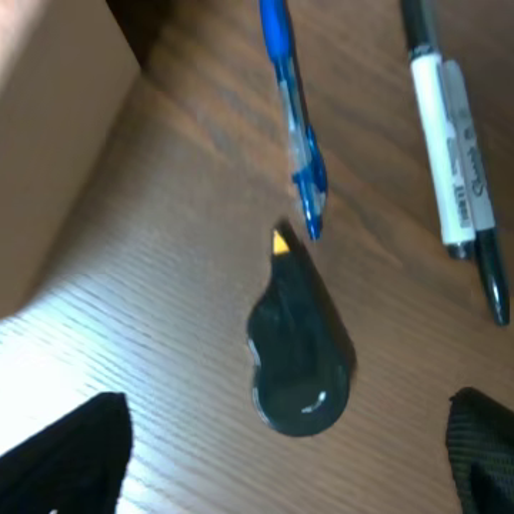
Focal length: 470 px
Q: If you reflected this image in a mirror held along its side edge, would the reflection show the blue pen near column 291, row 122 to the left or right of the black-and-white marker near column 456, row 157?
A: right
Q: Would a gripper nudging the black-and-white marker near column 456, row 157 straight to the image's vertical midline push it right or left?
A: left
